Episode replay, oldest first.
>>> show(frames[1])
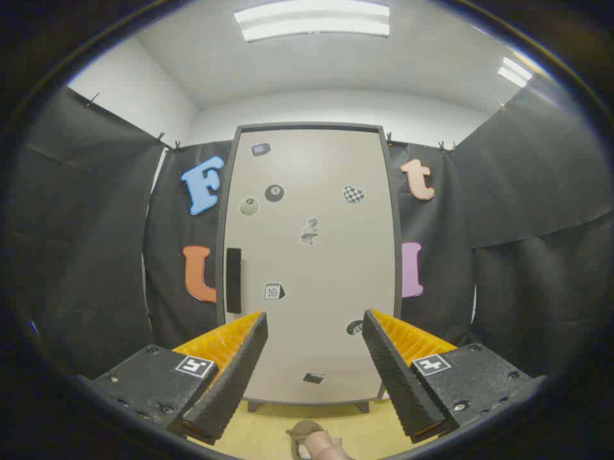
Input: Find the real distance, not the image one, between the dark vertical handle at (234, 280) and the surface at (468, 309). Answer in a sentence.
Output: The distance from the dark vertical handle at (234, 280) to the surface at (468, 309) is 1.088 m.
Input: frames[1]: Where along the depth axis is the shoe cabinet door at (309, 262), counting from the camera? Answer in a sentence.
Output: From where the picture was taken, the shoe cabinet door at (309, 262) is about 0.398 m away.
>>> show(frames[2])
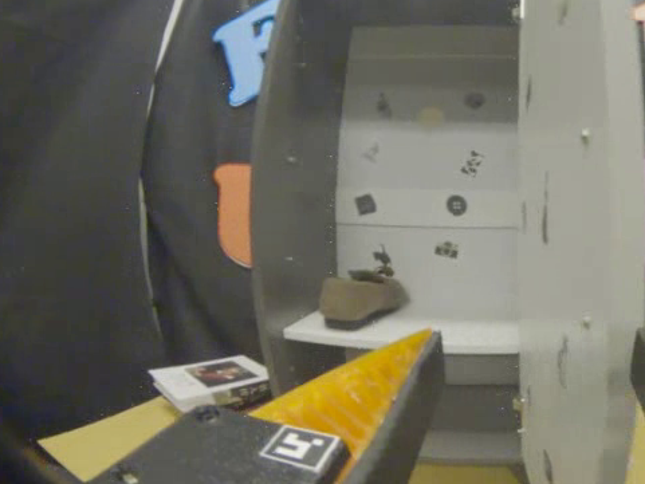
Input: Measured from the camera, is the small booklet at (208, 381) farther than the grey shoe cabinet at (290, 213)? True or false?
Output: true
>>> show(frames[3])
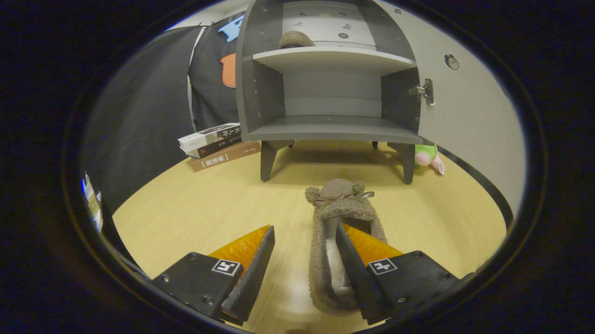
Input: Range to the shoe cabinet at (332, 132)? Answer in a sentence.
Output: The shoe cabinet at (332, 132) appears at a camera distance of 0.239 m.
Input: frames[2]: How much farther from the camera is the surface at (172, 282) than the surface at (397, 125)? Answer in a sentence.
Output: The difference in camera distance, the surface at (172, 282) minus the surface at (397, 125), is 0.505 m.
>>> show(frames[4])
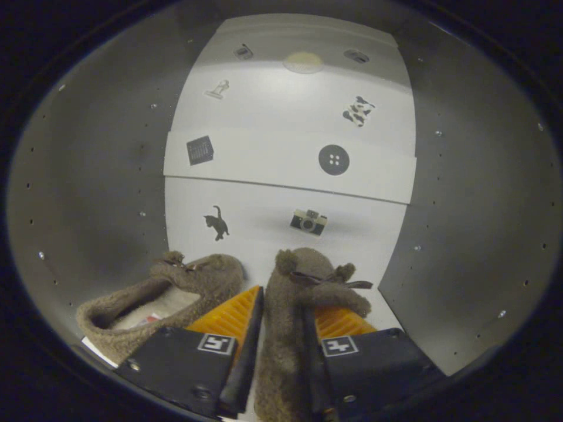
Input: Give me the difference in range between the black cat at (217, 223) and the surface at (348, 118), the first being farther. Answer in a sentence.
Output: Along the depth axis, the black cat at (217, 223) lies beyond the surface at (348, 118) by 0.048 m.
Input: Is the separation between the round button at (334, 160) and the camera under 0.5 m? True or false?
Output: true
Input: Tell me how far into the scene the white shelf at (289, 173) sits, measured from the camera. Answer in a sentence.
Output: Seen from the camera, the white shelf at (289, 173) lies at a depth of 0.231 m.
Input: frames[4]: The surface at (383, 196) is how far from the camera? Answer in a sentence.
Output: The distance between the lens and the surface at (383, 196) is 0.226 m.
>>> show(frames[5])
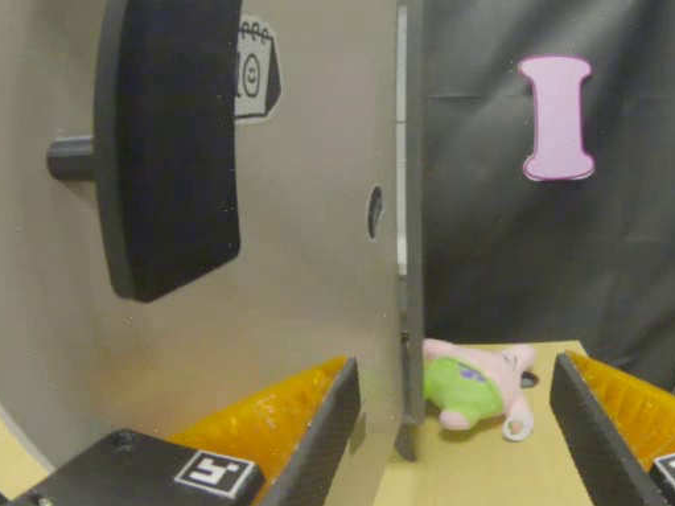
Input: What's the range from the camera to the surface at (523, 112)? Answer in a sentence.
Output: Relative to the camera, the surface at (523, 112) sits at a depth of 0.794 m.
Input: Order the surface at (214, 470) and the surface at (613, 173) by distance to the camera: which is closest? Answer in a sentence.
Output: Between the surface at (214, 470) and the surface at (613, 173), the one that comes first in depth is the surface at (214, 470).
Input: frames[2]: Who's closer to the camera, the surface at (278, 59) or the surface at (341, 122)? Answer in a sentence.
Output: Comparing the surface at (278, 59) with the surface at (341, 122), the nearer to the camera is the surface at (278, 59).
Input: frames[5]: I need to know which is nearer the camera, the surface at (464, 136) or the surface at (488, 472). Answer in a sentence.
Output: Between the surface at (464, 136) and the surface at (488, 472), the one closer to the camera is the surface at (488, 472).
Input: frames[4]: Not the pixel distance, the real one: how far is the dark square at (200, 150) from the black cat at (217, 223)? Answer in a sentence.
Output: The distance from the dark square at (200, 150) to the black cat at (217, 223) is 0.121 m.
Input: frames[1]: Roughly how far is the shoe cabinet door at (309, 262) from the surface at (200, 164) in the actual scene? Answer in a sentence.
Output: As the crow flies, the shoe cabinet door at (309, 262) to the surface at (200, 164) is 1.133 m.
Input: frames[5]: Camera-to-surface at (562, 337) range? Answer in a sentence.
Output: Seen from the camera, the surface at (562, 337) lies at a depth of 0.958 m.
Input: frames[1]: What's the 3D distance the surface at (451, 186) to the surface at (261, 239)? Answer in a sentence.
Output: Measured point to point, the surface at (451, 186) and the surface at (261, 239) are 1.070 m apart.
